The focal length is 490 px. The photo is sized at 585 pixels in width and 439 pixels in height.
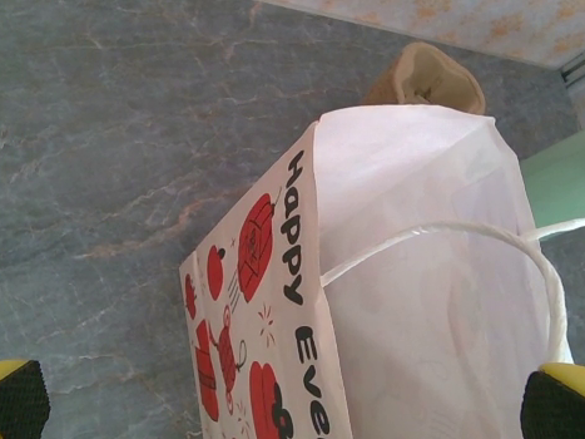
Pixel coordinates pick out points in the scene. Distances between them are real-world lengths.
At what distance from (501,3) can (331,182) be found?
22.36 inches

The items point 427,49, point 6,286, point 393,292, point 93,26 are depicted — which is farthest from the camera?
point 427,49

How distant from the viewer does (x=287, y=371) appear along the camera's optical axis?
8.36 inches

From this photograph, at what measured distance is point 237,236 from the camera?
11.28 inches

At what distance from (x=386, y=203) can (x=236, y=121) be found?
249mm

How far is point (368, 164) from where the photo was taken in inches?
10.66

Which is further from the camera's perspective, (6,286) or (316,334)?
(6,286)

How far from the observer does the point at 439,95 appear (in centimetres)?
53.5

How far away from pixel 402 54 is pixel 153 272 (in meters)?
0.321

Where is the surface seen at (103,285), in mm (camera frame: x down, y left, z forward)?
(53, 154, 397)

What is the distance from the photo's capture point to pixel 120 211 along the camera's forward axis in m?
0.423

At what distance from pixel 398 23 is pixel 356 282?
46.8 cm

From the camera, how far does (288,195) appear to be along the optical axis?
21.9 centimetres

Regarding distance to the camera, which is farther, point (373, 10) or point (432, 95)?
point (373, 10)

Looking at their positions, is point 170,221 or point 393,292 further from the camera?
point 170,221

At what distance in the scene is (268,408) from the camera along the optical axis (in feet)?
0.776

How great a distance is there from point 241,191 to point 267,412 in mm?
274

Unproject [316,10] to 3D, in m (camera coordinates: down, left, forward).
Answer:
(-0.268, -0.031, 0.624)

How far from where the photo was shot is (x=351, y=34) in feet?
2.070

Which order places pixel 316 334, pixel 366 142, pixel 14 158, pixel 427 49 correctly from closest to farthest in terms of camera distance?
pixel 316 334
pixel 366 142
pixel 14 158
pixel 427 49

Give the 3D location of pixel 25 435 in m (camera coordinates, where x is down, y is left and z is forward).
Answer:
(0.039, 0.048, 0.089)

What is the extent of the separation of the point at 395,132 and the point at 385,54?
1.429 ft

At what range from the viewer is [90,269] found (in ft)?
1.303
